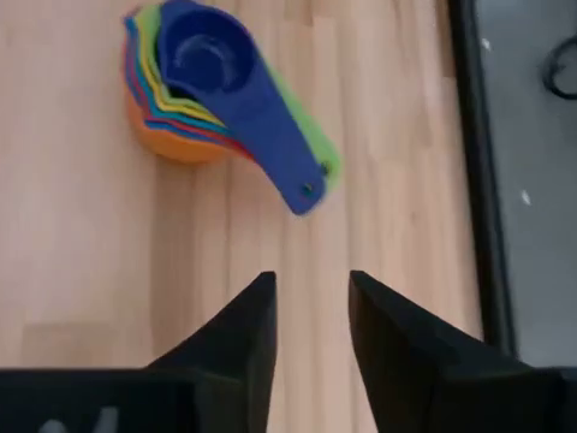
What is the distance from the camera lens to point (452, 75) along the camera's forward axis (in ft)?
1.259

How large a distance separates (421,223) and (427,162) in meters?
0.057

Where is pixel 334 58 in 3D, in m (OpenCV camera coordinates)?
(0.039, -0.134, 0.332)

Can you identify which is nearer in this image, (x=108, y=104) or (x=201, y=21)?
(x=201, y=21)

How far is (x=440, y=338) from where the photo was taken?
0.067 meters

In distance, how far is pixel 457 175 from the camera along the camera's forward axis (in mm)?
362

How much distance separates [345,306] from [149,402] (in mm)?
266

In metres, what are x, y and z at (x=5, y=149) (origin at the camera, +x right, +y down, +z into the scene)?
(-0.165, -0.039, 0.222)

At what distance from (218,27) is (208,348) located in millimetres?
202

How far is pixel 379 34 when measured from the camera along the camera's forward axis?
1.173ft

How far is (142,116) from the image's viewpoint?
0.207m

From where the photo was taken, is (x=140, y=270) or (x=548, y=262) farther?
(x=548, y=262)

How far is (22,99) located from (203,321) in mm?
176

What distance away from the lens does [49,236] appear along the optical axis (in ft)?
0.729

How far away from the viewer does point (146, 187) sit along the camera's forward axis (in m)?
0.250

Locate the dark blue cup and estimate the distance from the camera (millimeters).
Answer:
(198,54), 216 millimeters

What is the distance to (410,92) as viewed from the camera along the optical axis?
1.177ft

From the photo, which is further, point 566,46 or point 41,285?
point 566,46
